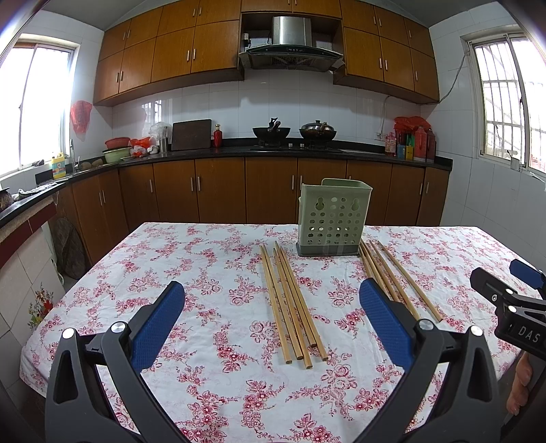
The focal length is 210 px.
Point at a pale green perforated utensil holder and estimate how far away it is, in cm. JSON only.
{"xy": [332, 208], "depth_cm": 36.8}
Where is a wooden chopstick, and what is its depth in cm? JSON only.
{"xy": [436, 314], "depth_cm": 22.4}
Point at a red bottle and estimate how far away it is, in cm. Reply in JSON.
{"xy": [217, 133], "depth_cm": 182.3}
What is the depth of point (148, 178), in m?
1.471
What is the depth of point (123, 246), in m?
0.402
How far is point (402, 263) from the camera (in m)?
0.371
